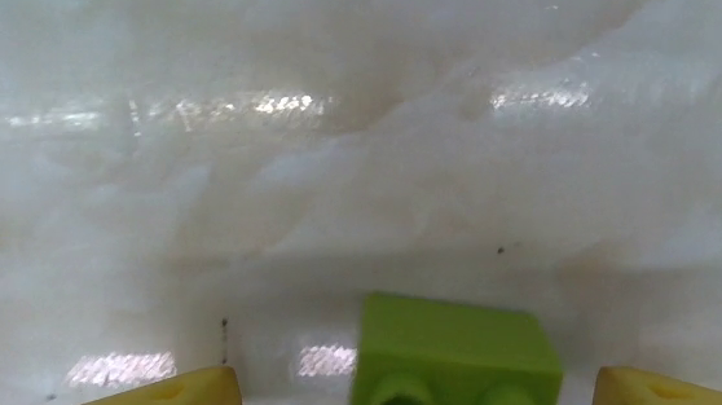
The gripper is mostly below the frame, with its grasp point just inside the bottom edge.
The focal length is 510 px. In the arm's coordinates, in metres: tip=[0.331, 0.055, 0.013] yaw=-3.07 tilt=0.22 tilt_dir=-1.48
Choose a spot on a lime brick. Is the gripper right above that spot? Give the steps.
Lime brick: pixel (448, 396)
Where the gripper would land: (417, 393)
Gap right in the picture ≈ 0.005 m
Gap up in the picture ≈ 0.010 m
Picture right, in the arm's axes = (cos(yaw), sin(yaw)) = (cos(-3.07), sin(-3.07)) = (-0.997, -0.072)
Picture up, in the arm's axes = (-sin(yaw), cos(yaw)) = (0.072, -0.997)
Move = gap right · picture right + gap up · picture up = 0.005 · (-0.997, -0.072) + 0.010 · (0.072, -0.997) = (-0.004, -0.010) m
Target = tip + move = (0.331, 0.055) + (-0.004, -0.010) = (0.327, 0.045) m
Length of the move = √((-0.004)² + (-0.010)²) = 0.011 m
Lined up (within 0.02 m)? 0.011 < 0.02, so yes
